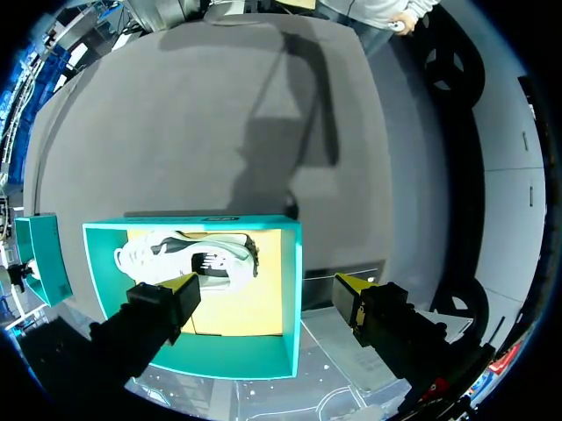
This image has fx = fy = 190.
What's the depth to the point at column 369, row 198? Around 38.2 cm
How far does the camera sit from the point at column 334, row 139? Around 36.8 cm
Using depth, how far is the point at column 260, row 340 from the point at column 334, row 139? Around 48.2 cm
Estimate how far from the lens the point at column 368, row 252 is. Around 38.9 cm
How far is the point at column 162, row 69 from me, looking through this camera? Around 31.4 cm
